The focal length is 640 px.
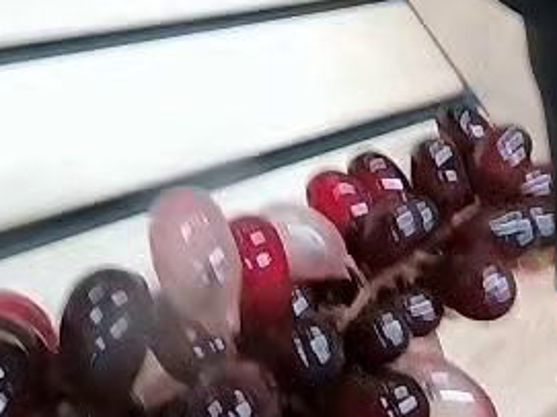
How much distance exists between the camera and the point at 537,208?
17.9 centimetres

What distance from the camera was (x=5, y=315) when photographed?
0.136 metres

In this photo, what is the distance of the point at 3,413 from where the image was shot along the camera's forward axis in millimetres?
118

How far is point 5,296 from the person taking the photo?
0.146 metres

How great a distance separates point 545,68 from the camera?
6.4 centimetres

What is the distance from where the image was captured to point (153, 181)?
0.277 meters

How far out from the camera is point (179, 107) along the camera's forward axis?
303 millimetres

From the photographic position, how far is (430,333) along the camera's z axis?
0.518ft

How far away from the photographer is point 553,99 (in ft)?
0.217
